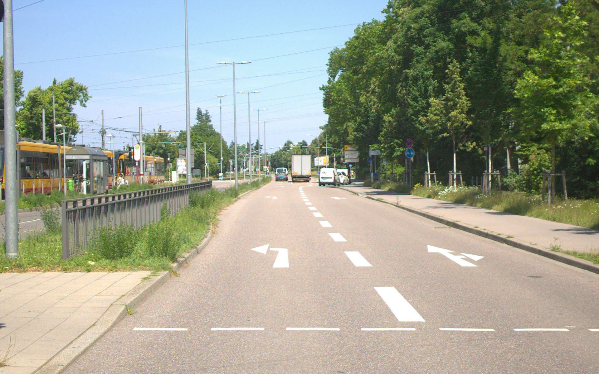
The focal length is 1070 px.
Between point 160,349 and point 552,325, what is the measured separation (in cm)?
389

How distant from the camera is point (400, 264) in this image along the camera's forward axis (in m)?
17.0

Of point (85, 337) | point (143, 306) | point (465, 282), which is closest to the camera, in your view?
point (85, 337)

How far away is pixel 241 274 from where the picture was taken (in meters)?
15.3

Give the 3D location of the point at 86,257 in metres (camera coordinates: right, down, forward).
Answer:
(-3.04, 1.07, 15.41)

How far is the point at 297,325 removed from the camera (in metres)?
10.3

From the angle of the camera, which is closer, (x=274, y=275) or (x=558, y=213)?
(x=274, y=275)

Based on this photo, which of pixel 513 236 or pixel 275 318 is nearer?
pixel 275 318

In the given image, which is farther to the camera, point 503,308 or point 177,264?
point 177,264

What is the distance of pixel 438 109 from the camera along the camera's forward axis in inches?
2326

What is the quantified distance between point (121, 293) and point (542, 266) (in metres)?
7.44

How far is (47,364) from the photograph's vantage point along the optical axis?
805cm

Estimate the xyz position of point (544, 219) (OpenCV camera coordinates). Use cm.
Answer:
(657, 97, 2847)

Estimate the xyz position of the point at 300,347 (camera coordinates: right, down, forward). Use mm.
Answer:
(26, 1381, 9021)

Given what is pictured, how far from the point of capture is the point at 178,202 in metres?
29.1

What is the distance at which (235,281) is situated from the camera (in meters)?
14.4

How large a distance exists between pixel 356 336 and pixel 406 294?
3.20 m

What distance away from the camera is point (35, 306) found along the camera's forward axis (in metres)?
10.9

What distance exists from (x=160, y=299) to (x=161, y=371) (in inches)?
171

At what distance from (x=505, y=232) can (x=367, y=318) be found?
44.0ft

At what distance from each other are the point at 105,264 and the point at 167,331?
212 inches

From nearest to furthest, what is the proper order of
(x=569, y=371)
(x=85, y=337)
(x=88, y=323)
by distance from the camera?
1. (x=569, y=371)
2. (x=85, y=337)
3. (x=88, y=323)

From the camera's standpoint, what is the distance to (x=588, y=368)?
822 centimetres
